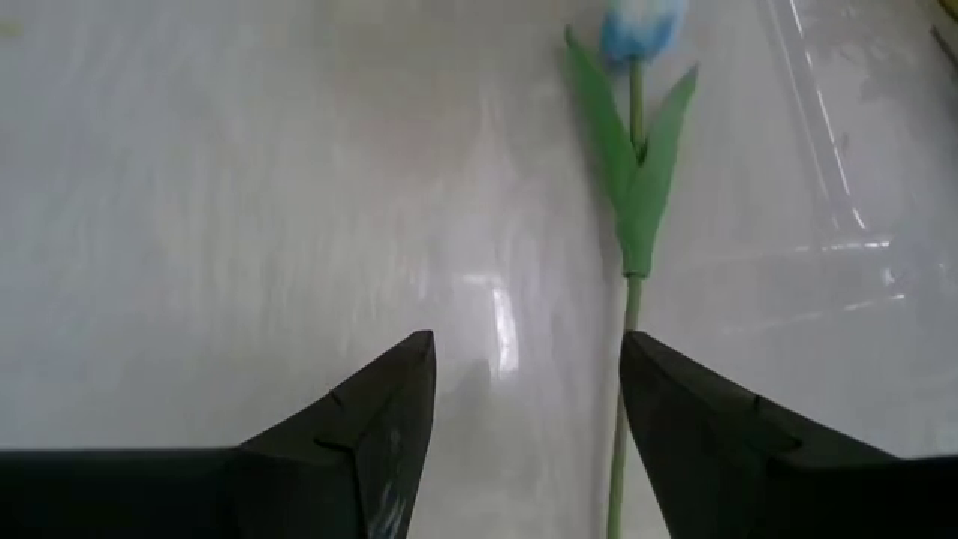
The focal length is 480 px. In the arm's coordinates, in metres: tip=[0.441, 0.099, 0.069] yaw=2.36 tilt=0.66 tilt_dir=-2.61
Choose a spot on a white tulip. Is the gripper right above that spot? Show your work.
White tulip: pixel (633, 142)
Going straight down, the gripper lands at: (478, 373)
Error right in the picture ≈ 0.063 m
Error up in the picture ≈ 0.094 m
Picture right, in the arm's axes = (cos(yaw), sin(yaw)) = (cos(2.36), sin(2.36)) = (-0.710, 0.704)
Picture up, in the arm's axes = (-sin(yaw), cos(yaw)) = (-0.704, -0.710)
Move = error right * picture right + error up * picture up = 0.063 * (-0.710, 0.704) + 0.094 * (-0.704, -0.710) = (-0.111, -0.022) m
Goal = tip + move = (0.441, 0.099) + (-0.111, -0.022) = (0.330, 0.077) m
Distance to move = sqrt((-0.111)^2 + (-0.022)^2) = 0.113 m
Lined up (within 0.02 m)? 0.113 >= 0.02, so no
